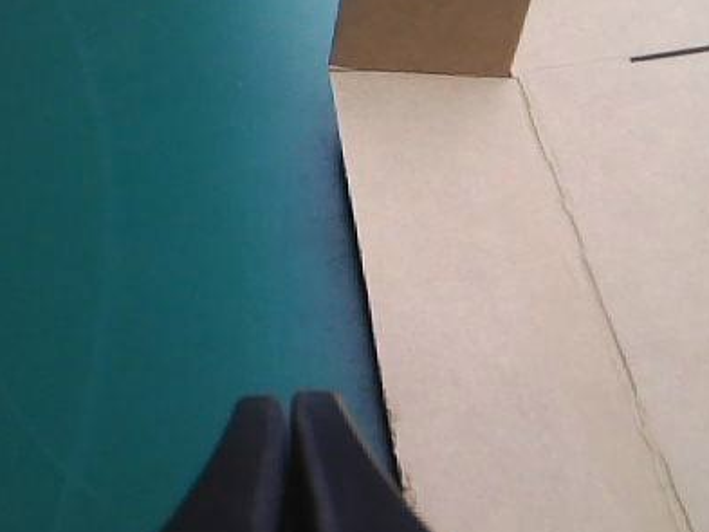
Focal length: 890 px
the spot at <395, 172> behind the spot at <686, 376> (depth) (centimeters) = 6
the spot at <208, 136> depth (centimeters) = 44
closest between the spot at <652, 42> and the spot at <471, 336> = spot at <471, 336>
